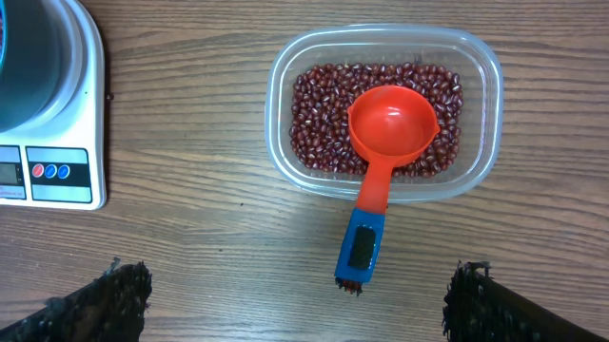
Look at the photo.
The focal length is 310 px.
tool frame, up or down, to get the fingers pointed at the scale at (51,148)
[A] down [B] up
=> A
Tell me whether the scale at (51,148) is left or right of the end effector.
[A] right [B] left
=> B
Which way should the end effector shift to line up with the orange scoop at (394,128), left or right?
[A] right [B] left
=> A
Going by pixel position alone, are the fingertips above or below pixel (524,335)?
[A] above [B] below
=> A
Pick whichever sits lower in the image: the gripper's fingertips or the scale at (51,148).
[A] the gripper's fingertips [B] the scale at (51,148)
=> A
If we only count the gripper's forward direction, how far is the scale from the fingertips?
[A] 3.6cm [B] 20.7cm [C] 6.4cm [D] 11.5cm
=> B
